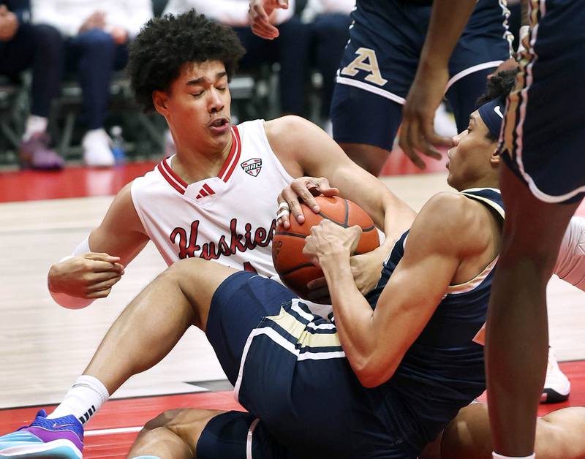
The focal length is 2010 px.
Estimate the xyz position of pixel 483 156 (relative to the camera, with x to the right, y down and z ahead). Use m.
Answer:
(0.53, -0.20, 5.55)

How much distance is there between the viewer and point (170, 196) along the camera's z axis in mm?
7072

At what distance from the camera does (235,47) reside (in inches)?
296

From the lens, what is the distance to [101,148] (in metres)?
19.1

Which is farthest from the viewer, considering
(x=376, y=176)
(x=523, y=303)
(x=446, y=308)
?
(x=376, y=176)

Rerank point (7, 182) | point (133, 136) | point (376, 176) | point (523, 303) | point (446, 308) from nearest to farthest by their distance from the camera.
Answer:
point (523, 303) < point (446, 308) < point (376, 176) < point (7, 182) < point (133, 136)

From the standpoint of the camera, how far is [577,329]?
8.57m

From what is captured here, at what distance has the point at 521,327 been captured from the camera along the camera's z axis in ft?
13.8

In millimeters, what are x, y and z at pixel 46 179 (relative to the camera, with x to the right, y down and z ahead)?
(-2212, -450, 18050)

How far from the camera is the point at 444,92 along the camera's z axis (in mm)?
6988

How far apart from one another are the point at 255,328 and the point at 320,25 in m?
13.6

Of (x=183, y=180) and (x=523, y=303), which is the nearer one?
(x=523, y=303)

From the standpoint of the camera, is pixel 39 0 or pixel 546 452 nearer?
pixel 546 452

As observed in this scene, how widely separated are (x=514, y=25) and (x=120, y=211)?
40.8ft

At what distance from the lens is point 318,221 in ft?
19.9

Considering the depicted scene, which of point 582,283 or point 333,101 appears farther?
point 333,101

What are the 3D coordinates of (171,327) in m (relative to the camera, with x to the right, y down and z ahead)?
(-0.35, 0.28, 5.82)

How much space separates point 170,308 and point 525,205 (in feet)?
6.39

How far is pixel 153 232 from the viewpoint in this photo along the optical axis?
711cm

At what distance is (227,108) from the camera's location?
7126 millimetres

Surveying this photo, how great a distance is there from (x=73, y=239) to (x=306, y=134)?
5.87m

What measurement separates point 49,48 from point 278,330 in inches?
514

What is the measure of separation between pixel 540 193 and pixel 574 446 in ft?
6.28
